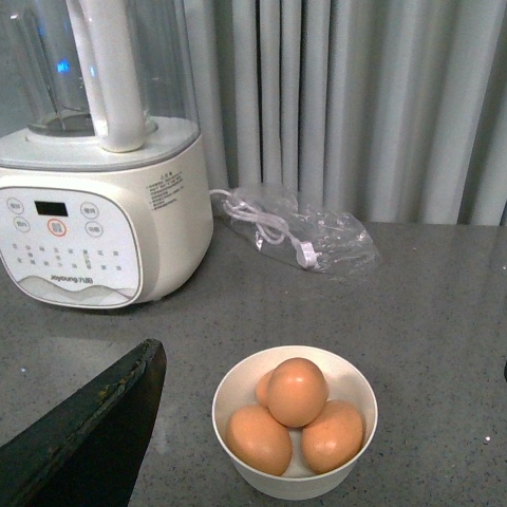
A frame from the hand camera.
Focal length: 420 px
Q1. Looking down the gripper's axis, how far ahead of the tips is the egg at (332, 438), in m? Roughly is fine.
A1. 0.11 meters

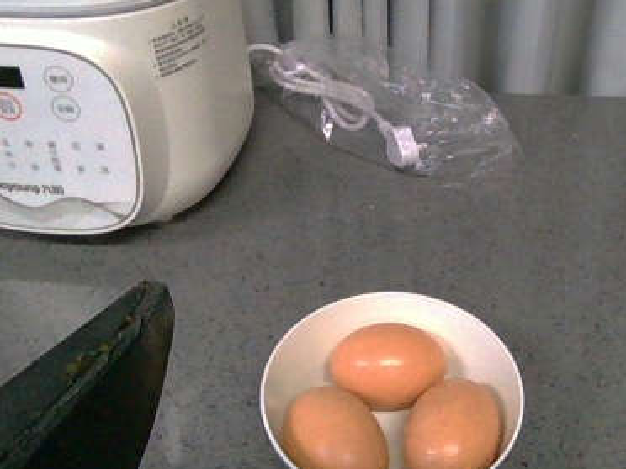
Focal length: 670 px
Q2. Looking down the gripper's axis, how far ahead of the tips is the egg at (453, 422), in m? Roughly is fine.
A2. 0.11 meters

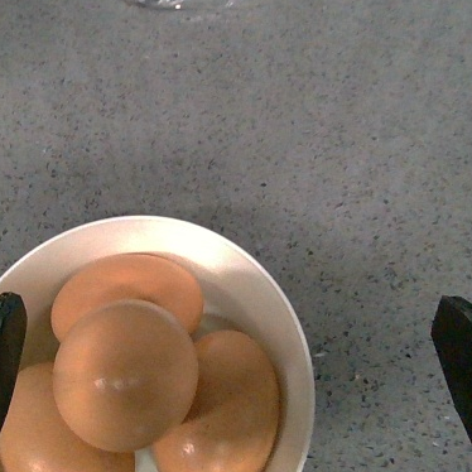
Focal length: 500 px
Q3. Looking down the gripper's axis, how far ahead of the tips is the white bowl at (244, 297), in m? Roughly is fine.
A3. 0.07 meters

